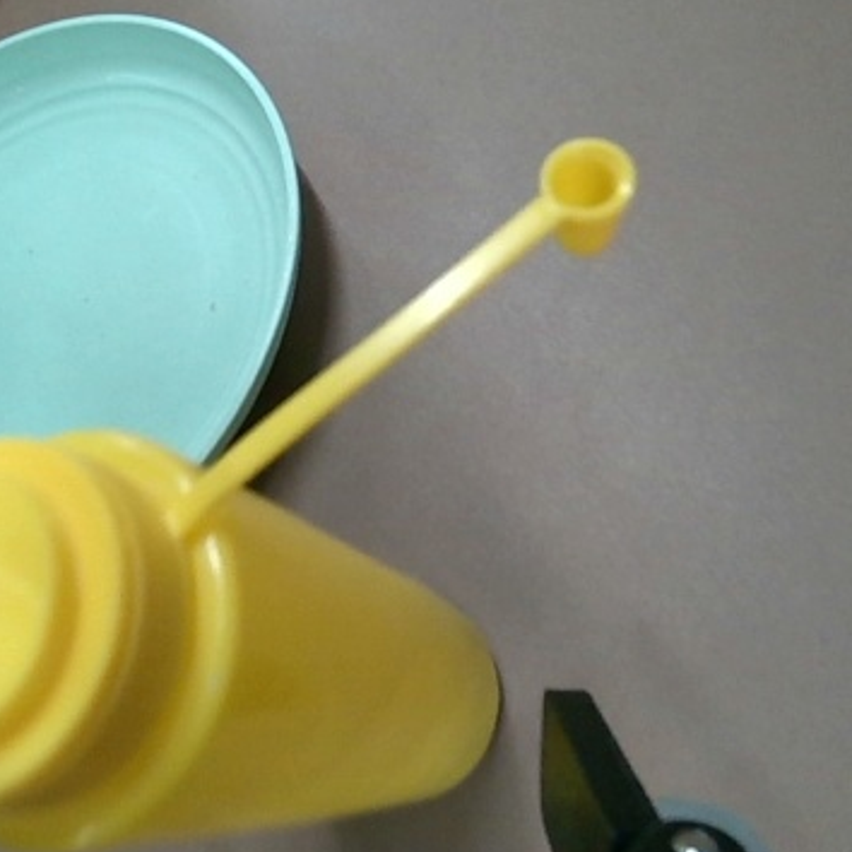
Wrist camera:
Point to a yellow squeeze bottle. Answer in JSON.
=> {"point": [164, 653]}
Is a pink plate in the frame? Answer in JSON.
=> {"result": false}
